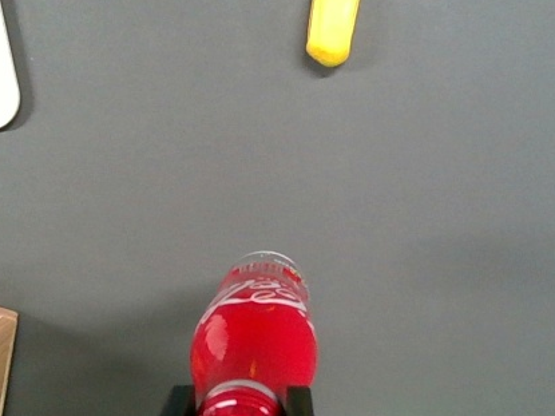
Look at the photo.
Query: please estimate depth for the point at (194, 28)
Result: 48.8 centimeters from the camera.
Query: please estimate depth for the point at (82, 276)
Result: 53.3 centimeters from the camera.
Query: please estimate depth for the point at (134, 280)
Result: 53.5 centimeters from the camera.
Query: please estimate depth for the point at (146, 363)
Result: 55.4 centimeters from the camera.
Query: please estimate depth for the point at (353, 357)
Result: 55.9 centimeters from the camera.
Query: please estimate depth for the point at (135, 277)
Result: 53.4 centimeters from the camera.
